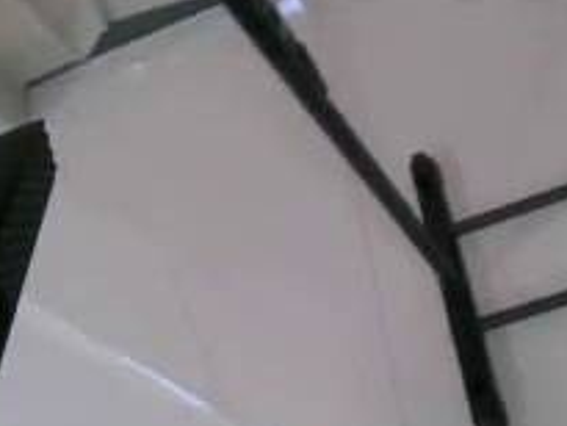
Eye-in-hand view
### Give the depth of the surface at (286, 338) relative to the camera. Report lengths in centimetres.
Somewhere near 121.0 cm.

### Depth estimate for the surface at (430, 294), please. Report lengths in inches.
Around 45.5 in.

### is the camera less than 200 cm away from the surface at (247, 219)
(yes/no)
Yes

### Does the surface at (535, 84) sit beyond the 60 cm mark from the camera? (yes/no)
Yes

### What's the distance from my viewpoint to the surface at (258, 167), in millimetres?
Around 1356 mm.

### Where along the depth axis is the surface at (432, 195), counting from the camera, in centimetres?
Its depth is about 118.9 cm.

